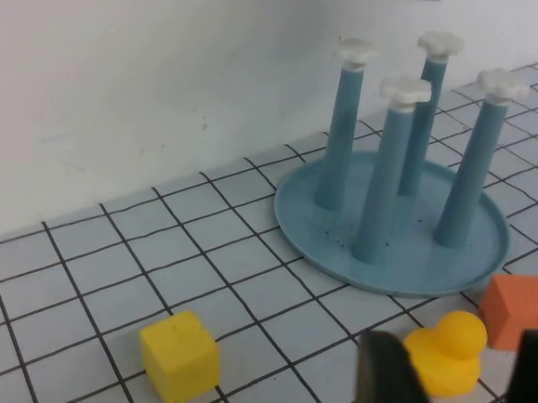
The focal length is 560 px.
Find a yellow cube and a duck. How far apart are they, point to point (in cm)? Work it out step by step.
Yellow cube: pixel (179, 350), depth ~ 33.6 cm
Duck: pixel (446, 350), depth ~ 33.9 cm
Gap in the image plane ~ 15.9 cm
Depth gap = 33.9 - 33.6 = 0.3 cm
Distance = sqrt(gap in the image plane**2 + depth gap**2) = sqrt(15.9**2 + 0.3**2) = 15.9 cm
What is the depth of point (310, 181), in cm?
53.6
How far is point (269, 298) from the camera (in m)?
0.421
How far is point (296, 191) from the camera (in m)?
0.523
